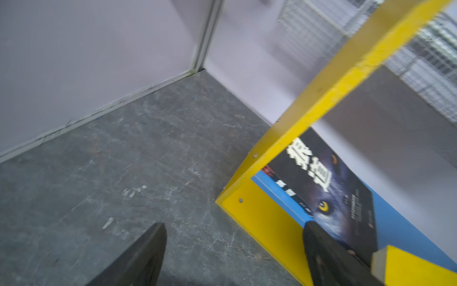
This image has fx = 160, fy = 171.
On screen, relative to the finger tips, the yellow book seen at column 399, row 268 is lower.
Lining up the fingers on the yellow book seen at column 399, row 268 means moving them 6.1 inches right and 2.9 inches down.
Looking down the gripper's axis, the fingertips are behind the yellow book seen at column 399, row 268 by 0.7 inches.
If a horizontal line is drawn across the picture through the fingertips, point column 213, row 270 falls below it.
